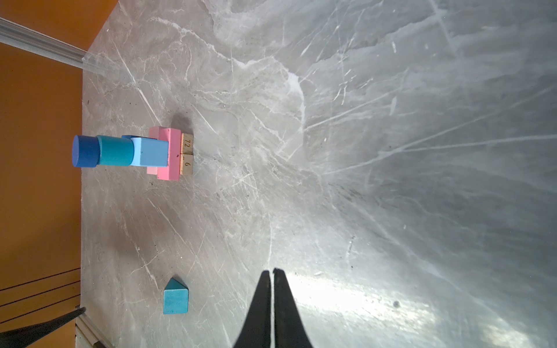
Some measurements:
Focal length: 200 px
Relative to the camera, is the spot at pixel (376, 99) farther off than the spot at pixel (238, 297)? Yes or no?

No

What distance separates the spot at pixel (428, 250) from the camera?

11.8 cm

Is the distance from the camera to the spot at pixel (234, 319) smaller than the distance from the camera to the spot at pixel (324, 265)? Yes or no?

No

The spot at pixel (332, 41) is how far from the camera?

15.5 cm

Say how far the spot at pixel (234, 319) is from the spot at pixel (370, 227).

17.2 cm

